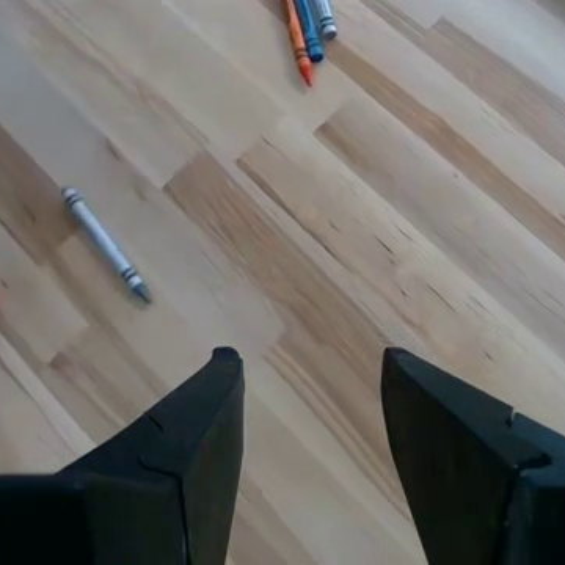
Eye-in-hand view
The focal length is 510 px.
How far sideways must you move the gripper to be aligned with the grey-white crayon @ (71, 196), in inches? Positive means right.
-5.4
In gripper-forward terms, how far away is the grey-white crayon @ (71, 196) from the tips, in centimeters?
22.3
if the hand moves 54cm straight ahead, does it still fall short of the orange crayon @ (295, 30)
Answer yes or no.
no
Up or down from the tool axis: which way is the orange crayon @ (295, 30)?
up
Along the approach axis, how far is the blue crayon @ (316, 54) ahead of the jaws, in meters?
0.252
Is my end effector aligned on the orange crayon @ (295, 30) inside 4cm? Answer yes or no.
no
